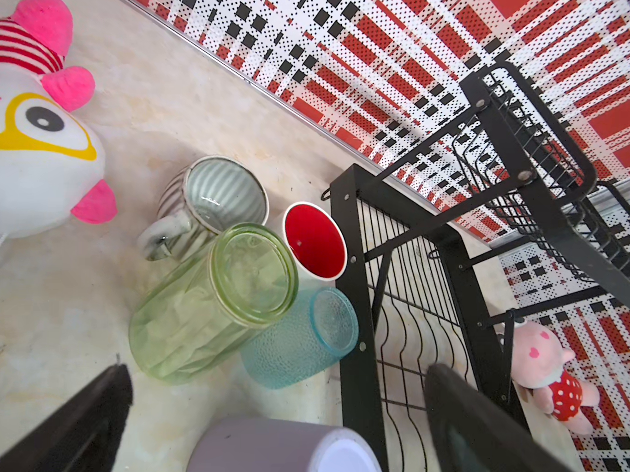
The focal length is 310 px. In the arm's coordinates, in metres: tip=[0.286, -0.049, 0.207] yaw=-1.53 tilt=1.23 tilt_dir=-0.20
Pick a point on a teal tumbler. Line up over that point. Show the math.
Teal tumbler: pixel (314, 334)
Where the gripper would land: (120, 437)
Offset right in the picture ≈ 0.108 m
Offset up in the picture ≈ 0.062 m
Picture right, in the arm's axes = (cos(yaw), sin(yaw)) = (cos(-1.53), sin(-1.53)) = (0.041, -0.999)
Picture up, in the arm's axes = (-sin(yaw), cos(yaw)) = (0.999, 0.041)
Move = offset right × picture right + offset up × picture up = 0.108 × (0.041, -0.999) + 0.062 × (0.999, 0.041) = (0.066, -0.105) m
New position = tip + move = (0.286, -0.049) + (0.066, -0.105) = (0.352, -0.154) m
Distance to move = √(0.066² + (-0.105)²) = 0.124 m
Lined up to begin with (within 0.02 m)? 0.124 ≥ 0.02, so no
